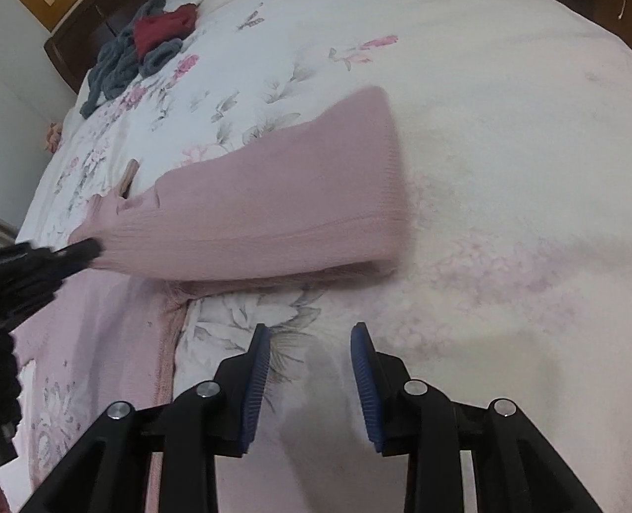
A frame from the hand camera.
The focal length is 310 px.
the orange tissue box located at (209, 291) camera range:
no orange tissue box visible
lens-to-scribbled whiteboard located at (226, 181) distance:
can't see any scribbled whiteboard
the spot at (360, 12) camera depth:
32.4 centimetres
